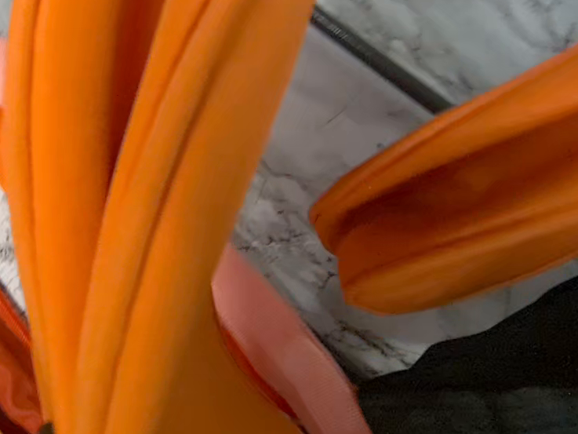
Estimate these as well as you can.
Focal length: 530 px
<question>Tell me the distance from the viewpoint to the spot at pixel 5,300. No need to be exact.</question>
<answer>27cm</answer>
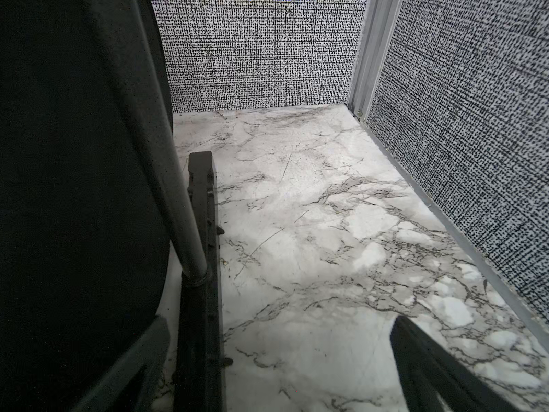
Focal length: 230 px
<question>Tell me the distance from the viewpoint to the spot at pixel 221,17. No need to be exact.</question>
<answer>35cm</answer>
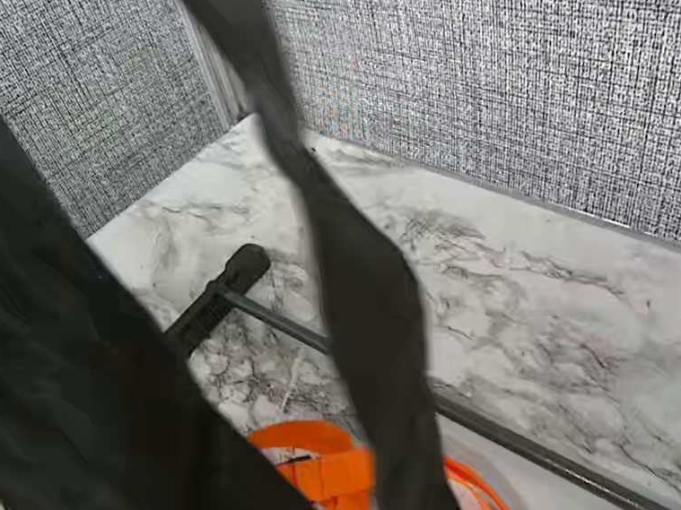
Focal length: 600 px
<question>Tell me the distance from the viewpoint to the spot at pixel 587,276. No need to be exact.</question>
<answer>56cm</answer>
